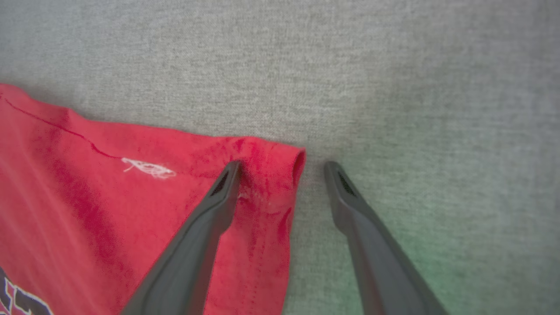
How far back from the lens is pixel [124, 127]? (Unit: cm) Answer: Its depth is about 11.7 cm.
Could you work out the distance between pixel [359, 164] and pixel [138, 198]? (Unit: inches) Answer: I get 4.5 in.
